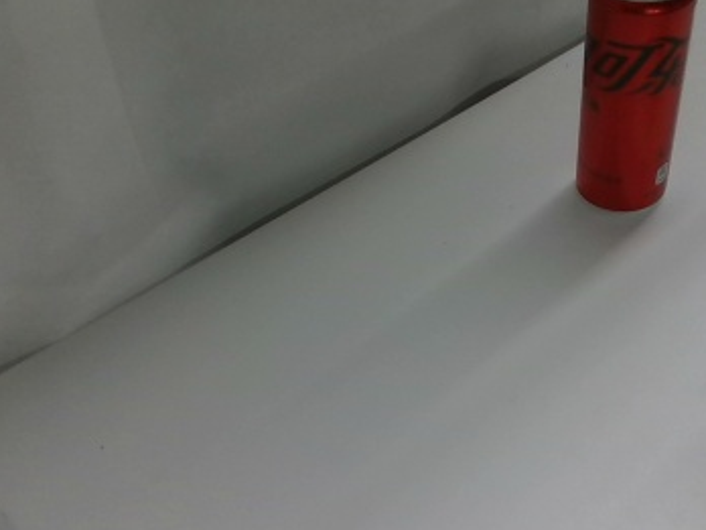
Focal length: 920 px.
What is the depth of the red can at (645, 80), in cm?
47.4
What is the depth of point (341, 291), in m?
0.511
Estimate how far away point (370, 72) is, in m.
0.571
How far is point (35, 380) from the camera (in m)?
0.498
